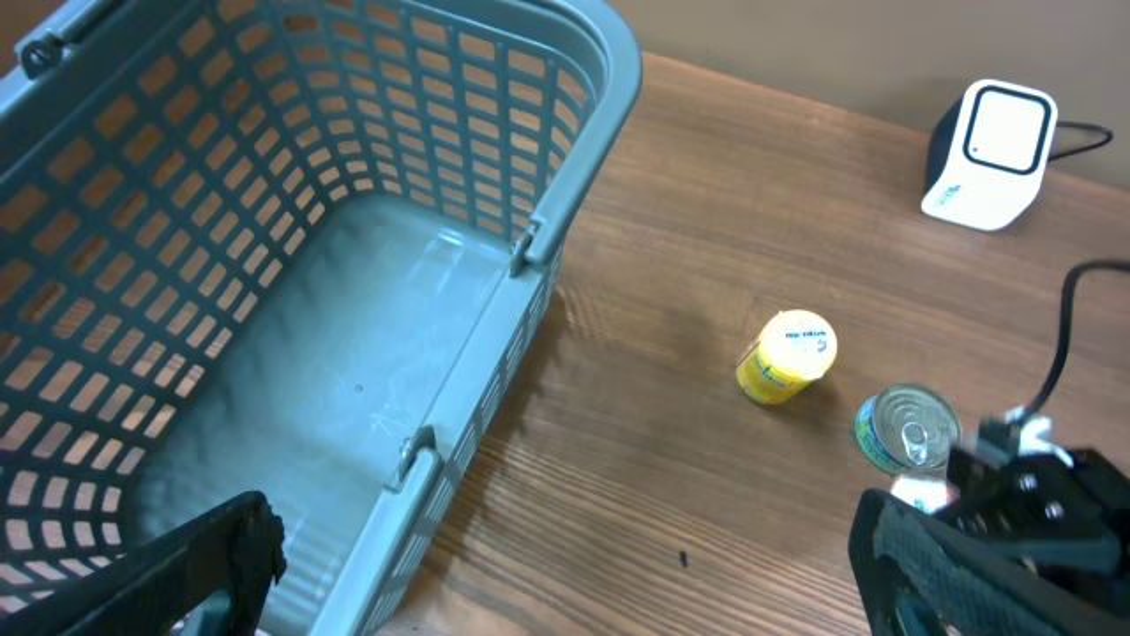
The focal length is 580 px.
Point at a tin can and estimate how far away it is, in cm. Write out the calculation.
Pixel: (908, 430)
Edge pixels: (904, 383), (910, 470)
Size in pixels = sqrt((910 - 904)^2 + (470 - 383)^2) = 87 px
Real size: about 7.3 cm
Distance = focal length * real size / size in pixels = 580 * 7.3 / 87 = 48.7 cm
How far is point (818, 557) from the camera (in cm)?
46.3
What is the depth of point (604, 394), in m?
0.52
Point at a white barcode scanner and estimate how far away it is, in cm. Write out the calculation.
Pixel: (991, 142)
Edge pixels: (970, 225), (1006, 81)
Size in pixels = sqrt((1006 - 970)^2 + (225 - 81)^2) = 148 px
Real size: about 14.3 cm
Distance = focal length * real size / size in pixels = 580 * 14.3 / 148 = 56.0 cm
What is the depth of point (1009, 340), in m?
0.55
